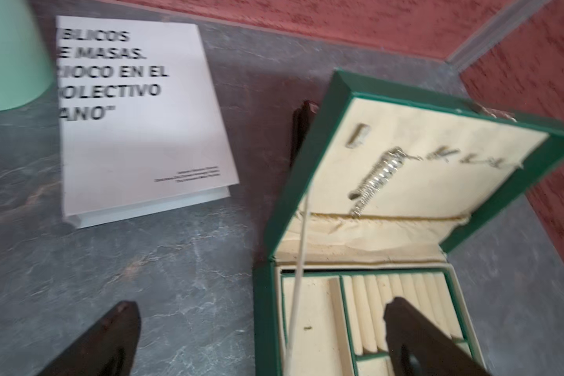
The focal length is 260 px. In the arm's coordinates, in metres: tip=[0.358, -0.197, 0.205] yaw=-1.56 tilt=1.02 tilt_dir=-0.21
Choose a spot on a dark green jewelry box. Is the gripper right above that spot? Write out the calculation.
Dark green jewelry box: pixel (484, 151)
Where the gripper would land: (192, 317)
Error right in the picture ~ 0.207 m
Error up in the picture ~ 0.114 m
Picture right, in the arm's axes = (cos(yaw), sin(yaw)) = (cos(-1.56), sin(-1.56)) = (0.011, -1.000)
Picture up, in the arm's axes = (-sin(yaw), cos(yaw)) = (1.000, 0.011)
Move = error right * picture right + error up * picture up = 0.207 * (0.011, -1.000) + 0.114 * (1.000, 0.011) = (0.116, -0.206) m
Target = tip + move = (0.358, -0.197) + (0.116, -0.206) = (0.474, -0.403) m
Length of the move = sqrt(0.116**2 + (-0.206)**2) = 0.236 m
Lined up (within 0.02 m)? 0.236 >= 0.02, so no
